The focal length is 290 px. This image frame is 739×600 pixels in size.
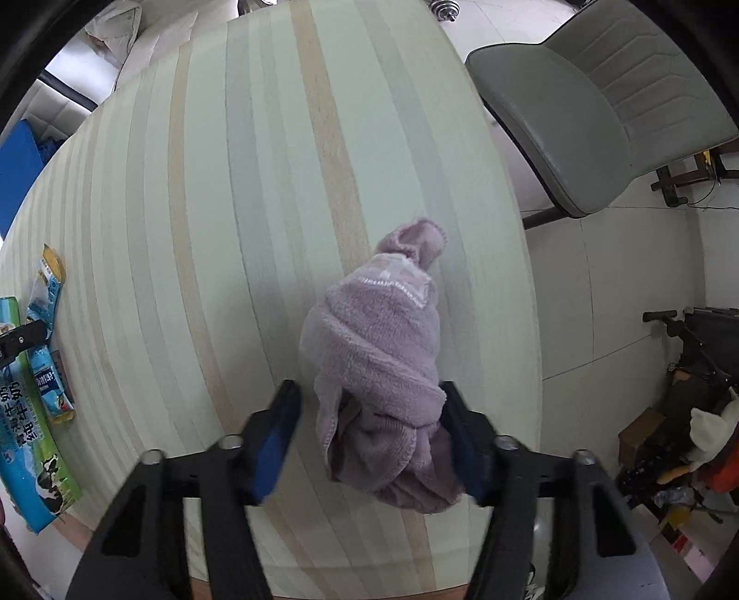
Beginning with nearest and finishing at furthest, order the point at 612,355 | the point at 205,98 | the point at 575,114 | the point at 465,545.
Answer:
the point at 205,98
the point at 465,545
the point at 575,114
the point at 612,355

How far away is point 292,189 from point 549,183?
492 mm

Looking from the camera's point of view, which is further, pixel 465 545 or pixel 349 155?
pixel 465 545

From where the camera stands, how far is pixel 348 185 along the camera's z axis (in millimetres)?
114

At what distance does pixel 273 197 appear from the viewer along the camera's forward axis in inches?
4.54

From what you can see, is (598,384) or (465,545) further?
(598,384)

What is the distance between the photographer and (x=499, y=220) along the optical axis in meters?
0.114

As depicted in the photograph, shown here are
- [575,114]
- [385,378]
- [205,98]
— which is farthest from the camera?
[575,114]

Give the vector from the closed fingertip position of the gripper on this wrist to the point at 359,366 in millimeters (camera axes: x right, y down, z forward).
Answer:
(-4, -20, -45)

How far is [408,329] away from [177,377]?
12.9cm

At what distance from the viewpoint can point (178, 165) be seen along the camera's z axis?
0.113m

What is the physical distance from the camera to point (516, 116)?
1.204 feet

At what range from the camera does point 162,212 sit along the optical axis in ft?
0.382

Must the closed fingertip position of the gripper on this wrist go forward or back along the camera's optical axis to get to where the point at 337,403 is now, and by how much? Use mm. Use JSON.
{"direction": "back", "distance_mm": 38}

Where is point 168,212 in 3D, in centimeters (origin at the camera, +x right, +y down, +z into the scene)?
(-10.6, -5.3, 11.7)

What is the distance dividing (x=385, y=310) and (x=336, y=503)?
0.408ft

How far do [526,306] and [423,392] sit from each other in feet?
0.229

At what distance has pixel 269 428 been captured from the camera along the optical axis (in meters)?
0.085

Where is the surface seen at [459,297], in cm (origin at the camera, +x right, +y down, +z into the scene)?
(3.9, -0.6, 11.9)

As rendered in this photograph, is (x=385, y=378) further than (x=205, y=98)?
No

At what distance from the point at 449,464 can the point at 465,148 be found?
0.133 metres

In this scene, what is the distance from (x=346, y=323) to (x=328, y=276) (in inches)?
1.52

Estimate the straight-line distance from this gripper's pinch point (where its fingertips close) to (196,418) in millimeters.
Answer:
102

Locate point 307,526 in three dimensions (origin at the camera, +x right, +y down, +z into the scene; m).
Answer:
(-0.039, 0.137, 0.139)

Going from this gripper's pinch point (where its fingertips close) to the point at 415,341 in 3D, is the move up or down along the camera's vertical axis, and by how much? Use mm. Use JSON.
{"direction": "up", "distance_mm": 27}

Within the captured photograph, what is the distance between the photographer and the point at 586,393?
0.878m

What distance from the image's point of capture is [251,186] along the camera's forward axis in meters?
0.115
